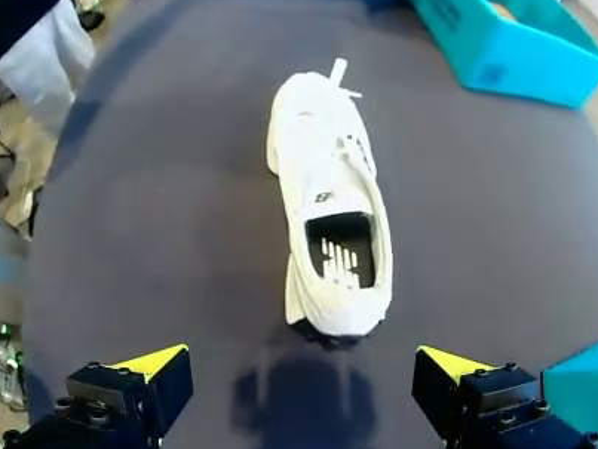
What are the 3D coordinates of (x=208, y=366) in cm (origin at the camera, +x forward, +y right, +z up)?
(27.0, -8.8, -13.6)

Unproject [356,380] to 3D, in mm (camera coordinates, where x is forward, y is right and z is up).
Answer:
(264, 54, -146)

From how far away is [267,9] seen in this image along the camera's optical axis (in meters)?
0.479

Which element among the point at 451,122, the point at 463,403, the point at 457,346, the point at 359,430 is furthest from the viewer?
the point at 451,122

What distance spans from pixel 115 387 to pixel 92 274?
308mm

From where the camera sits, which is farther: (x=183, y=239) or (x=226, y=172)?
(x=226, y=172)

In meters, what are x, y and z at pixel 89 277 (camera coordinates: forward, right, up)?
(0.303, -0.246, -0.060)

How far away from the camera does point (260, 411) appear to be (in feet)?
0.835

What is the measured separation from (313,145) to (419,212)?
14.8 cm

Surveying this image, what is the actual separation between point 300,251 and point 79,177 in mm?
347

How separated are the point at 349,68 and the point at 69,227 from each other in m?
0.443

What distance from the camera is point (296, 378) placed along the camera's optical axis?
0.266 meters

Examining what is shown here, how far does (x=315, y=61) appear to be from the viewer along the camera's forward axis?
1.365ft

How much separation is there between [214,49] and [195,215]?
0.294 m

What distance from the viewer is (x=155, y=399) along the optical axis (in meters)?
0.080

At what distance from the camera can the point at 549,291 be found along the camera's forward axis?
0.285m

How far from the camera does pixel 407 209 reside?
0.327 meters

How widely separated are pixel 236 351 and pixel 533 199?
0.407m

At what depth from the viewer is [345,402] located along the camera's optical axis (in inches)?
10.10

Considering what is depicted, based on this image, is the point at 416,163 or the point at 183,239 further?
the point at 416,163

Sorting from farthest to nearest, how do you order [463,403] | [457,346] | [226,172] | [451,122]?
[451,122] > [226,172] > [457,346] > [463,403]

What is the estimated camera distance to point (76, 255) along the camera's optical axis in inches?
12.35
